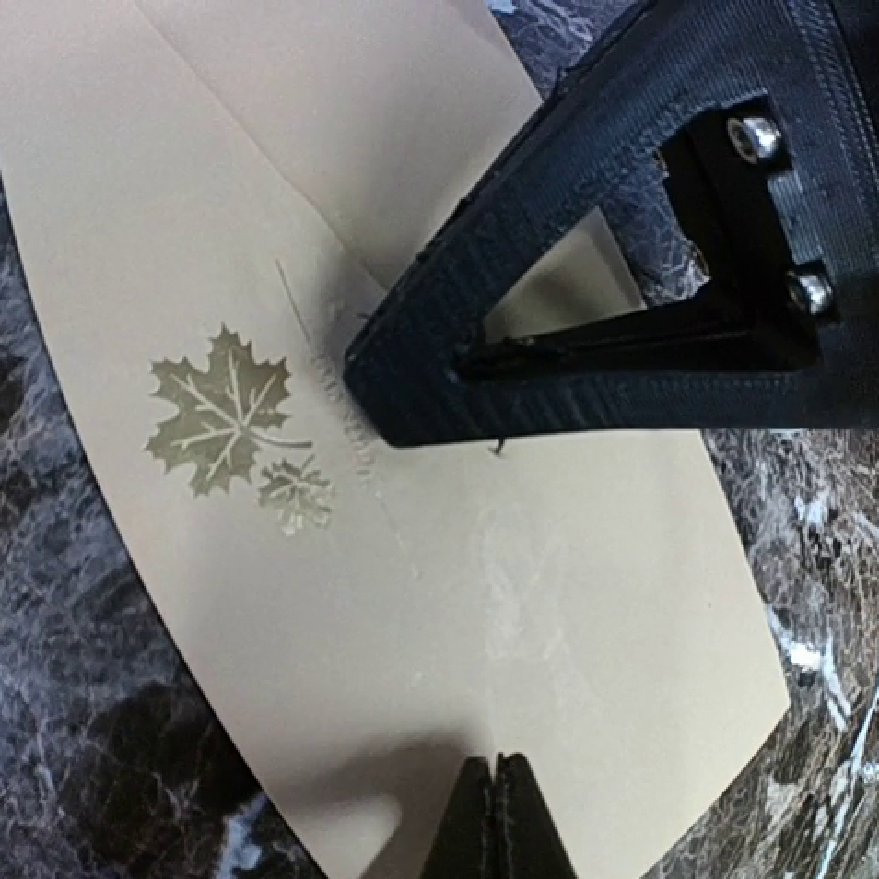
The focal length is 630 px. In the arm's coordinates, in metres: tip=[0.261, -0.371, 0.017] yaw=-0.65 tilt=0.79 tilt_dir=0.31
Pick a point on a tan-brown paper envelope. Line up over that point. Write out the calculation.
Tan-brown paper envelope: pixel (384, 616)
Where the gripper would land: (479, 771)
Gap right in the picture ≈ -0.016 m
Gap up in the picture ≈ 0.028 m
Picture right, in the arm's axes = (cos(yaw), sin(yaw)) = (cos(-0.65), sin(-0.65)) = (0.796, -0.605)
Picture up, in the arm's axes = (-sin(yaw), cos(yaw)) = (0.605, 0.796)
Move = gap right · picture right + gap up · picture up = -0.016 · (0.796, -0.605) + 0.028 · (0.605, 0.796) = (0.004, 0.032) m
Target = tip + move = (0.261, -0.371) + (0.004, 0.032) = (0.265, -0.339) m
Length of the move = √(0.004² + 0.032²) = 0.032 m
Lined up before moving (within 0.02 m)? 0.032 ≥ 0.02, so no
